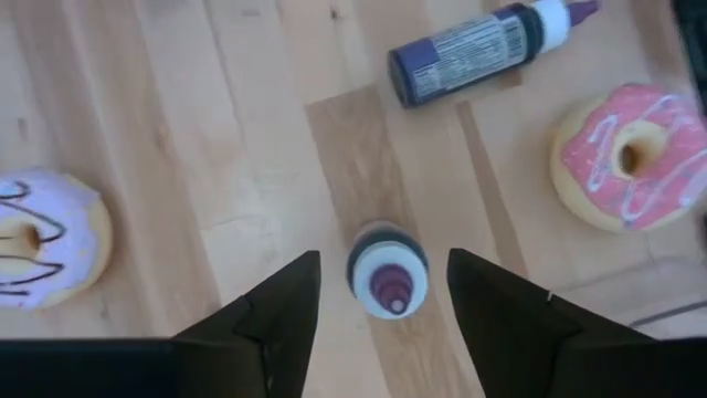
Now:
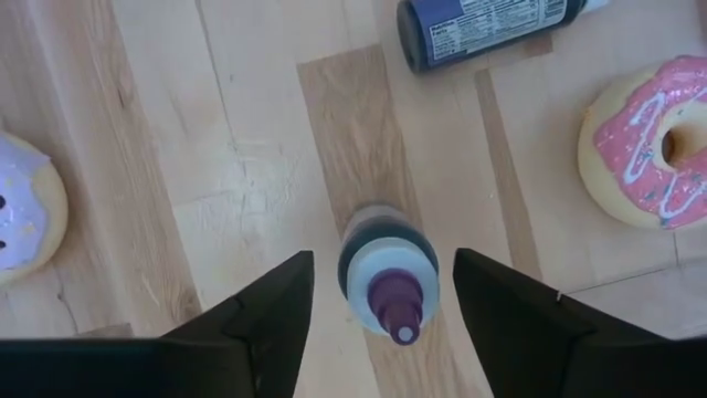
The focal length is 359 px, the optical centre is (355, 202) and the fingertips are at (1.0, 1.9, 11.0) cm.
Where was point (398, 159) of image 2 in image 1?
[395, 181]
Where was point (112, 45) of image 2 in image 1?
[149, 96]
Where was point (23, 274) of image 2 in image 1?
[75, 294]
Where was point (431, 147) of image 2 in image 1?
[423, 169]
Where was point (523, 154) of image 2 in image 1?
[503, 171]
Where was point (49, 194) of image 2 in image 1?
[98, 224]
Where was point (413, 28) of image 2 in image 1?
[400, 72]
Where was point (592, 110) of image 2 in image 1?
[559, 131]
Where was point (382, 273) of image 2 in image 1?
[384, 267]
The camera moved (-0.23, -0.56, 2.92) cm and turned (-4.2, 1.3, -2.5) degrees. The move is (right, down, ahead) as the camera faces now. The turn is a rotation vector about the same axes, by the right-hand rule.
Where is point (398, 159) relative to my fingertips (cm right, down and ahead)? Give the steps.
In image 1: (395, 181)
Lens distortion: small, but the point shifts too little to triangulate reliably
Estimated depth ≈ 19.5 cm
Right of the camera = (x - centre x) * depth / focal length = (398 - 355) * 19.5 / 359 = 2.3 cm
Down from the camera = (y - centre y) * depth / focal length = (159 - 202) * 19.5 / 359 = -2.3 cm
Offset = (right, down, depth) - fingertips = (2.3, -2.3, 19.5) - (1.0, 1.9, 11.0) = (1.3, -4.2, 8.5) cm
Is that point where the fingertips would close? no
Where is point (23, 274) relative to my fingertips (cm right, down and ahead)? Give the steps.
In image 1: (75, 294)
Lens distortion: small
Without the rotation = (75, 294) rotated by (4.2, -1.3, 2.5) degrees = (63, 255)
Shift in x = 63 - 23 = 40 px
Pixels from centre = 63 - 355 = -292 px
Depth = (focal length * move right - pixels from centre * move ahead) / shift = (359 * (-0.23) - (-292) * 2.92) / 40 = (-82.57 - (-852.64)) / 40 = 770.07 / 40 = 19.3 cm
Right of the camera ≈ -18.1 cm
Down from the camera ≈ 3.9 cm
Offset = (right, down, depth) - fingertips = (-18.1, 3.9, 19.3) - (1.0, 1.9, 11.0) = (-19.1, 2.0, 8.3) cm
Is that point where the fingertips would close? no
